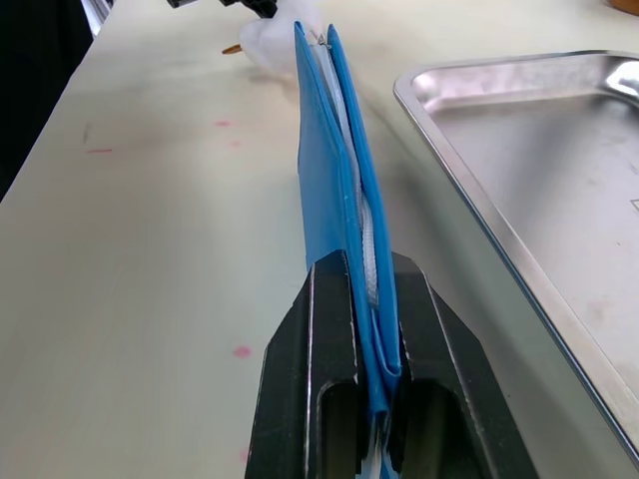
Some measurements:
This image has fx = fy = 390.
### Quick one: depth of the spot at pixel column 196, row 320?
157 millimeters.

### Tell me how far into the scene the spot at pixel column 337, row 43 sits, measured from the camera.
131 millimeters.

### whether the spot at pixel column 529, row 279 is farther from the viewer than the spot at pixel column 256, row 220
No.

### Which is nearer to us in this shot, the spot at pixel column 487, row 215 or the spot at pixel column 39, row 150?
The spot at pixel column 487, row 215.

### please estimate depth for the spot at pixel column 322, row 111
110 millimeters.

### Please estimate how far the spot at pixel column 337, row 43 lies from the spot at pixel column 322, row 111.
37 millimeters.

